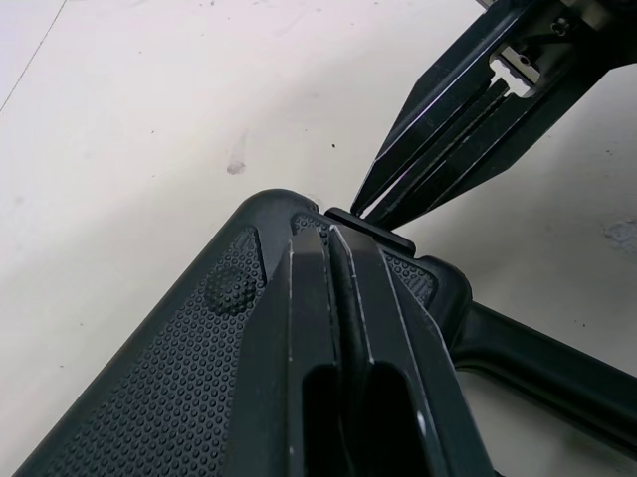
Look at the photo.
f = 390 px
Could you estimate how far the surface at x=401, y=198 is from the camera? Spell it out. one hundred twenty-one millimetres
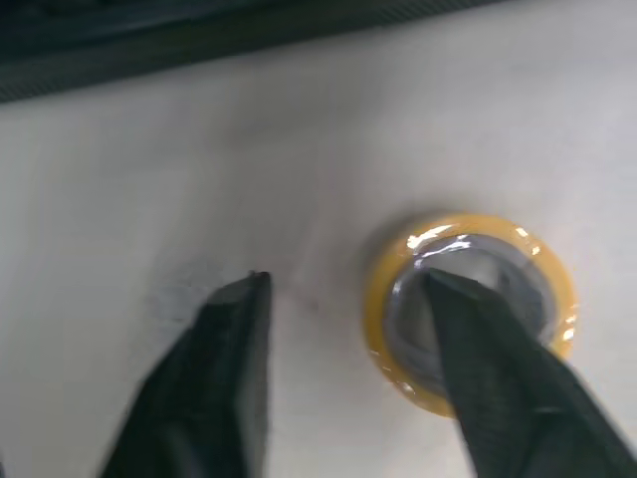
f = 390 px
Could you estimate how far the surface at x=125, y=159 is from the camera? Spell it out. ninety-nine millimetres
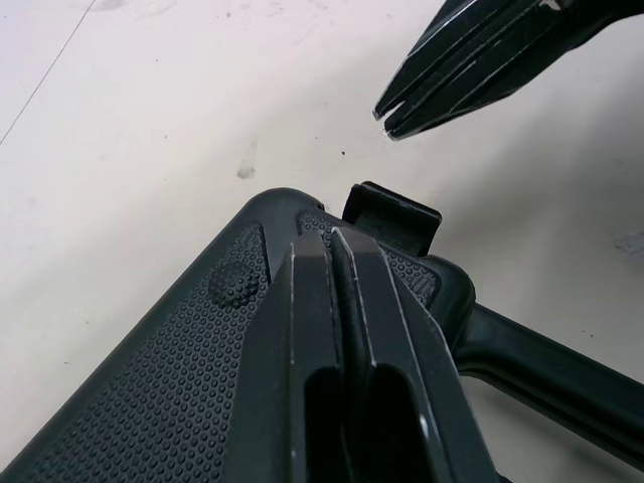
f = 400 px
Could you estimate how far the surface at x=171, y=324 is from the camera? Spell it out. ninety-eight millimetres
